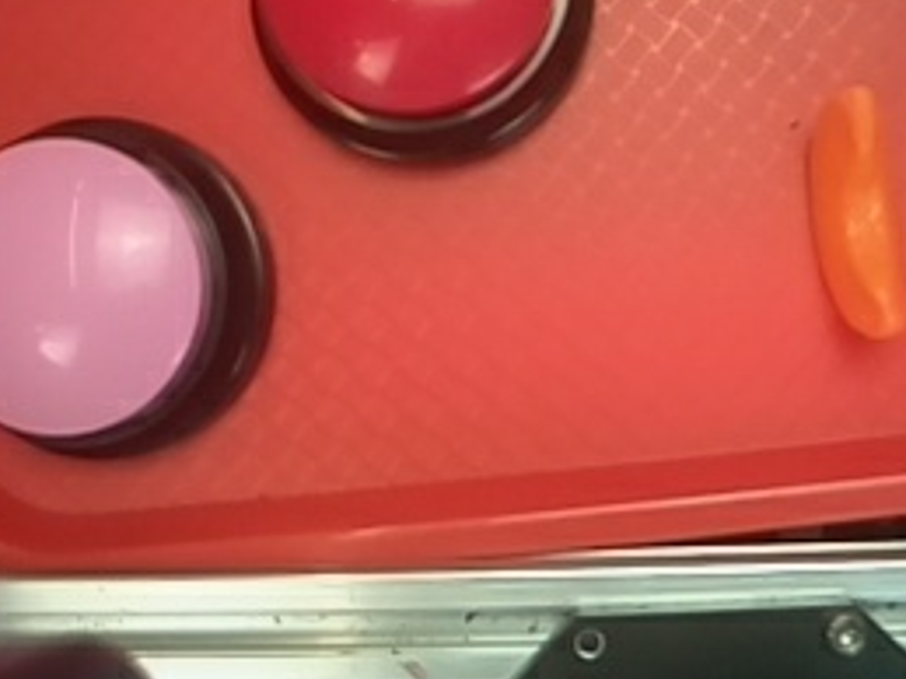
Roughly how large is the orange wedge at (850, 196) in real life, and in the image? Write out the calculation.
Physical size ≈ 5.9 cm
Opposite edges: (836, 97), (870, 337)
Size in pixels = √((870 − 836)² + (337 − 97)²) = 242 px
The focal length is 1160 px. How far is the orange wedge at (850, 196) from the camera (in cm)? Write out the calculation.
Distance from the camera = focal length × physical size ÷ size in pixels = 1160 × 5.9 ÷ 242 = 28.3 cm
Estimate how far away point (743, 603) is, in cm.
28.9
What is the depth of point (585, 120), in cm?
30.0
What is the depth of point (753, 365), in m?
0.300
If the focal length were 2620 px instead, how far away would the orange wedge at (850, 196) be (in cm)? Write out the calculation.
Distance from the camera = focal length × physical size ÷ size in pixels = 2620 × 5.9 ÷ 242 = 63.9 cm
